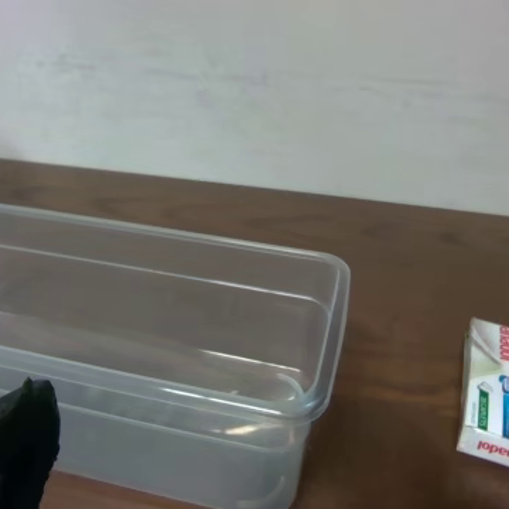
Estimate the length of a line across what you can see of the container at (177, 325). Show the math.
Physical span ≈ 15.8 cm
Opposite edges: (60, 470), (99, 220)
Apparent span = √((99 - 60)² + (470 - 220)²) = 253 px
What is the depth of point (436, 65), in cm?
52.1
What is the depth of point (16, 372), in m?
0.217
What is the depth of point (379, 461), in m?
0.278
